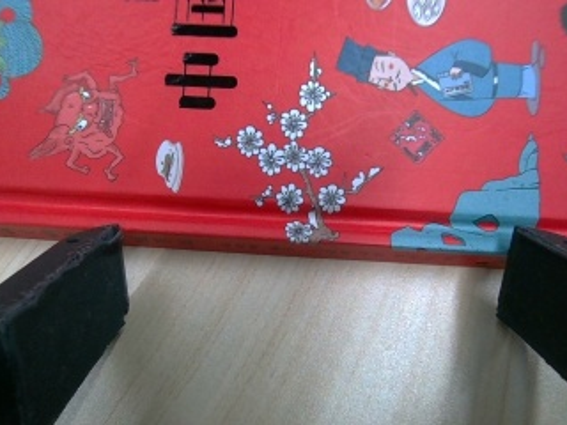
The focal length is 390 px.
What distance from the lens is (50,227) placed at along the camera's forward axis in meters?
0.089

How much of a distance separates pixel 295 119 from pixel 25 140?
0.215ft

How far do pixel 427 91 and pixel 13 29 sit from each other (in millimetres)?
103

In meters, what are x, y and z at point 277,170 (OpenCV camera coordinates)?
(-0.001, -0.010, 0.090)

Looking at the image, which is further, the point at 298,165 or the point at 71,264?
the point at 298,165

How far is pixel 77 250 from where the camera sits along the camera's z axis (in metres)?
0.069

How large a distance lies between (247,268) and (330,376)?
0.033 metres

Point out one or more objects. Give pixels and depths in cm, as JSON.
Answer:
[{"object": "red book", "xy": [284, 87], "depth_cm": 9.1}]

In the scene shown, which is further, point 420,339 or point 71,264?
point 420,339

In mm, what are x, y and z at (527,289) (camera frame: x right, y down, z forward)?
(50, 16, 78)

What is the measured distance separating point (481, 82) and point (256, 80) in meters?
0.053

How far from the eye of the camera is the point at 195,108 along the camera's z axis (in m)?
0.091

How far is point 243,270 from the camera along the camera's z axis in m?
0.100

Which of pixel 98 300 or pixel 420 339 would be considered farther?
pixel 420 339

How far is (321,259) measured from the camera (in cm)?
9.8

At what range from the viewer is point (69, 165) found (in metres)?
0.091

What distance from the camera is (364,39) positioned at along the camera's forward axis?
0.301ft

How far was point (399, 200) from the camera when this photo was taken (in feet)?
0.290
